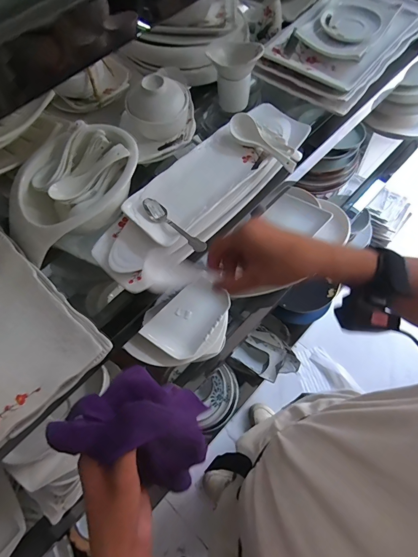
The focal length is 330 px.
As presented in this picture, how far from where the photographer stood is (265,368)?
1.226 metres

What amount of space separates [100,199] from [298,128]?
41.0 cm

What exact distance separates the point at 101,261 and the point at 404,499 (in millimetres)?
462

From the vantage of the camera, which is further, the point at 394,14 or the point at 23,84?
the point at 394,14

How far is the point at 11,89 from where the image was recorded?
24.87 inches

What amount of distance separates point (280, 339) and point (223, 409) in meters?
0.368

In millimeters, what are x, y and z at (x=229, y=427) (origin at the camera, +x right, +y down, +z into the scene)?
(86, 609, 1357)

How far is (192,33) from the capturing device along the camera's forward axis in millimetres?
723

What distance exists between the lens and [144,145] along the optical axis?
2.015ft

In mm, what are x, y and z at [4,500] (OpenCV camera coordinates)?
(-436, 473, 704)

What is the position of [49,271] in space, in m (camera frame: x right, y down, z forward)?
(-0.432, -0.018, 0.899)

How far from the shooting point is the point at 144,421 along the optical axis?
12.11 inches

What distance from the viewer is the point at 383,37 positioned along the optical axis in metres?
0.733

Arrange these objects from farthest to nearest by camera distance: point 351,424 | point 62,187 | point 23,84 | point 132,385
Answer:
point 23,84
point 62,187
point 132,385
point 351,424

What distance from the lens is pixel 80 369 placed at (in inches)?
17.02

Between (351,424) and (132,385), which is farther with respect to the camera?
(132,385)

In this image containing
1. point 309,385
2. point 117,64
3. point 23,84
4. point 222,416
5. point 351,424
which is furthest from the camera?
point 309,385

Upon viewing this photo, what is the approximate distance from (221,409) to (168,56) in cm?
98.8

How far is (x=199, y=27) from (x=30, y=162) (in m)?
0.485

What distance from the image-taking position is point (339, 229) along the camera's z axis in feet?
2.886

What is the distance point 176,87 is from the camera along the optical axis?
1.886 feet

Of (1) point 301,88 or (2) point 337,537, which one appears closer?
(2) point 337,537

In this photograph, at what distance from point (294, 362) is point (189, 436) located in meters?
1.010
